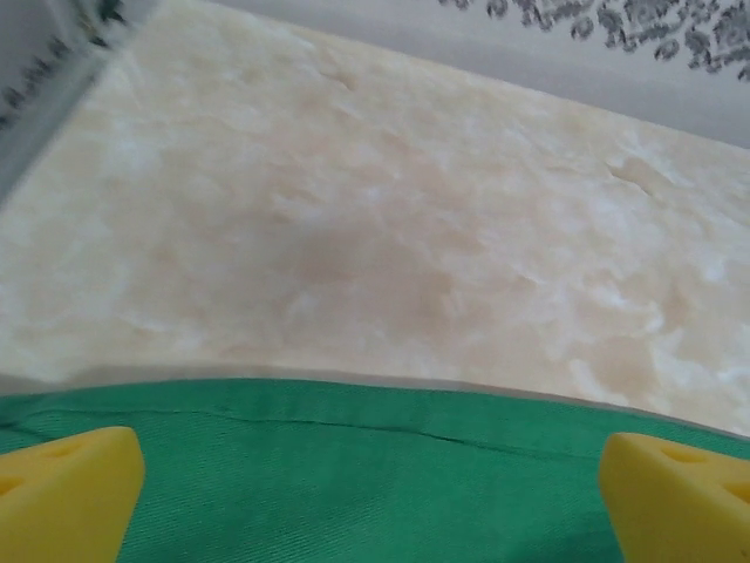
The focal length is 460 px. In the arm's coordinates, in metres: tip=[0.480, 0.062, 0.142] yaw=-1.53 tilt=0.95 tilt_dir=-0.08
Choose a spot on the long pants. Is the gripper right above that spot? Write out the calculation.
Long pants: at (352, 446)
Going straight down, the gripper lands at: (326, 493)
Offset right in the image ≈ 0.011 m
Offset up in the image ≈ 0.020 m
Image right, in the arm's axes = (cos(yaw), sin(yaw)) = (cos(-1.53), sin(-1.53)) = (0.041, -0.999)
Image up, in the arm's axes = (-sin(yaw), cos(yaw)) = (0.999, 0.041)
Move = offset right × image right + offset up × image up = 0.011 × (0.041, -0.999) + 0.020 × (0.999, 0.041) = (0.020, -0.010) m
New position = tip + move = (0.480, 0.062) + (0.020, -0.010) = (0.500, 0.052) m
Distance to move = √(0.020² + (-0.010)²) = 0.022 m
Lined up (within 0.02 m)? 0.022 ≥ 0.02, so no
